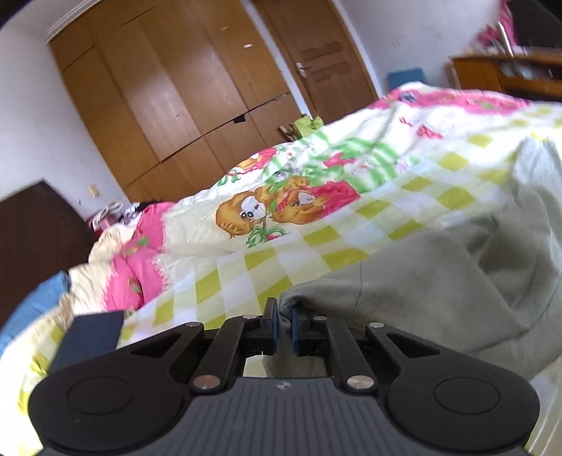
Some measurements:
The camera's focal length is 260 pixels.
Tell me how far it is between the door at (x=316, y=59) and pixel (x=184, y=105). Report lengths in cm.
152.7 cm
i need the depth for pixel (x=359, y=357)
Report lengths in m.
0.070 m
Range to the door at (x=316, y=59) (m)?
2.282 m
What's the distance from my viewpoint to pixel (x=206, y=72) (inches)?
66.1 in
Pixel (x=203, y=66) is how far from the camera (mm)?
1650 mm
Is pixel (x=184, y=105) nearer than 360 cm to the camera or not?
Yep
